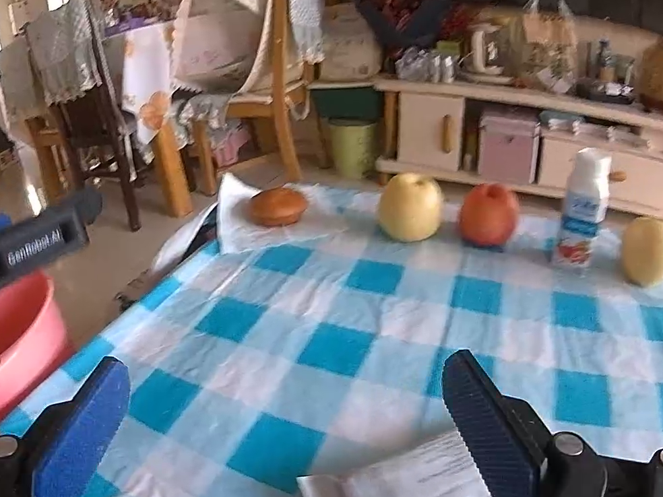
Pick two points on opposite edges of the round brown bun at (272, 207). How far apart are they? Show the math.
Actual size ≈ 7.9 cm
Edge pixels: (248, 210), (307, 203)
Size in pixels = √((307 - 248)² + (210 - 203)²) = 59 px
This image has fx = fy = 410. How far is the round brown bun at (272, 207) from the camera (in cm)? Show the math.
Distance = focal length × actual size / size in pixels = 410 × 7.9 / 59 = 54.9 cm
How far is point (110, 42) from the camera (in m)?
1.241
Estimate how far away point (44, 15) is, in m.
1.107
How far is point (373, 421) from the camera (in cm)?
27.7
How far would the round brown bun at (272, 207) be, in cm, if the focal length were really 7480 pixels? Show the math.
Distance = focal length × actual size / size in pixels = 7480 × 7.9 / 59 = 1001.6 cm
